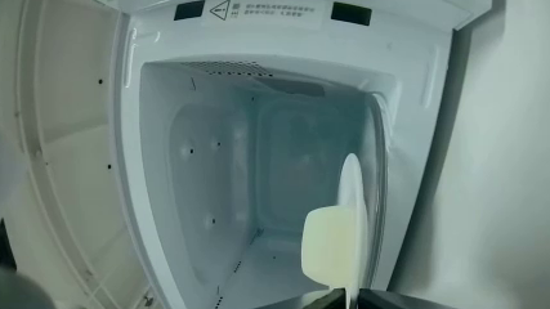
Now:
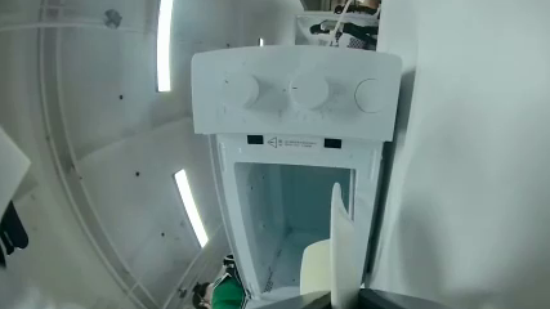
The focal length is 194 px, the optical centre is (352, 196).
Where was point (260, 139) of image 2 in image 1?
[199, 8]
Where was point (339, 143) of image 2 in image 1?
[365, 16]
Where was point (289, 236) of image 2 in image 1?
[255, 241]
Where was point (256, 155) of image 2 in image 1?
[186, 41]
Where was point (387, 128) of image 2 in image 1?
out of view
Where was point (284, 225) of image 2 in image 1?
[248, 225]
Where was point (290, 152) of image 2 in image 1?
[252, 27]
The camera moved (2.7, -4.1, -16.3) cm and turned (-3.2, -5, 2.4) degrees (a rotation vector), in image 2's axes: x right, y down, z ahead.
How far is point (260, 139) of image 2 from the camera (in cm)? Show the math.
In image 1: (199, 8)
Lens distortion: too large to triangulate
Estimated depth ≈ 23.4 cm
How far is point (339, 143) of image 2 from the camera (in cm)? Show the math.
In image 1: (365, 16)
Lens distortion: too large to triangulate
Estimated depth ≈ 24.3 cm
